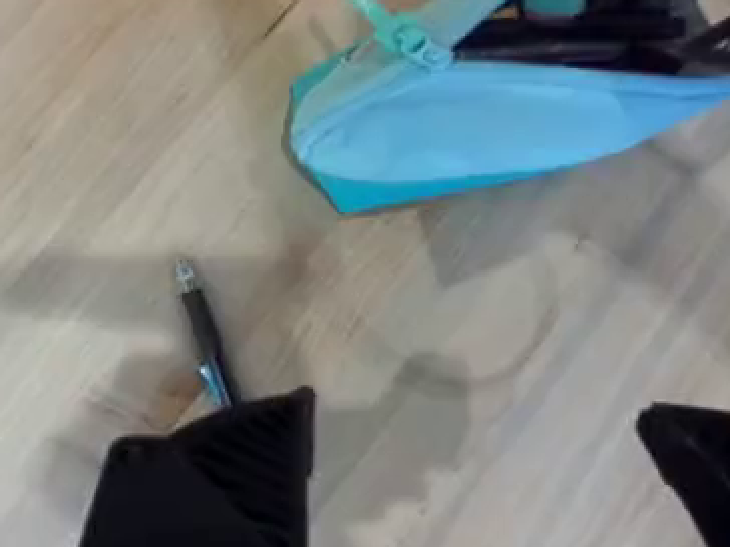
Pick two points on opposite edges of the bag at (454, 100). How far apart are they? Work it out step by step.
Actual size ≈ 20.7 cm
Edge pixels: (293, 100), (722, 100)
Size in pixels = 722 − 293 = 429 px
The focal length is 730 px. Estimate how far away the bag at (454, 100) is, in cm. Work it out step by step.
Distance from the camera = focal length × actual size ÷ size in pixels = 730 × 20.7 ÷ 429 = 35.2 cm
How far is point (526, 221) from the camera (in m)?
0.423
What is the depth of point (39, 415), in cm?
36.4
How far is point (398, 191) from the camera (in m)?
0.384
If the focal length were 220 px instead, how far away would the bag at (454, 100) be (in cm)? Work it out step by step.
Distance from the camera = focal length × actual size ÷ size in pixels = 220 × 20.7 ÷ 429 = 10.6 cm
